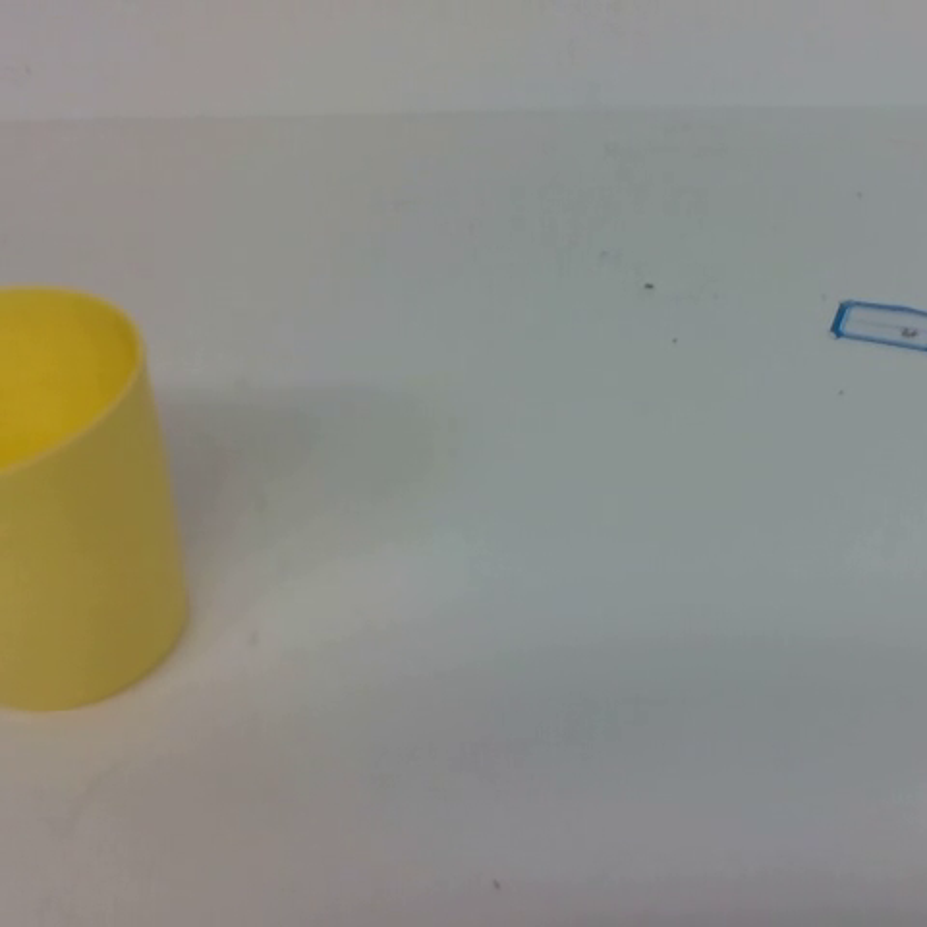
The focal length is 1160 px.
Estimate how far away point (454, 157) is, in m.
0.495
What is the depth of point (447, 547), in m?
0.321
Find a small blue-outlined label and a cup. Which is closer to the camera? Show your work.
Small blue-outlined label: pixel (887, 325), depth: about 39.4 cm
Cup: pixel (76, 512), depth: about 24.6 cm
Compare the depths: 24.6 < 39.4
Closer to the camera: cup
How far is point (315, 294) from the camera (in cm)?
41.8
